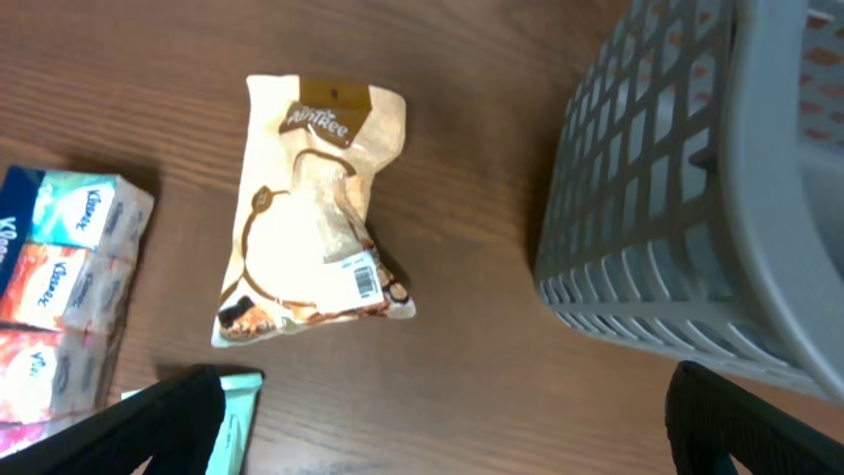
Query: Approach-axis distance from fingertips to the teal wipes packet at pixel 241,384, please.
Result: 6.6 in
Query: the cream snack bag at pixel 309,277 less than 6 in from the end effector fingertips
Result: No
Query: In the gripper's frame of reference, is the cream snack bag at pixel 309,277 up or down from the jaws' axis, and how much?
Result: 3.9 in down
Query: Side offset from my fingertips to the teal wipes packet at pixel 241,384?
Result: 5.4 in to the left
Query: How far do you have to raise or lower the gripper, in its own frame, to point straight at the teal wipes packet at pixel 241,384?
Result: 6.5 in down
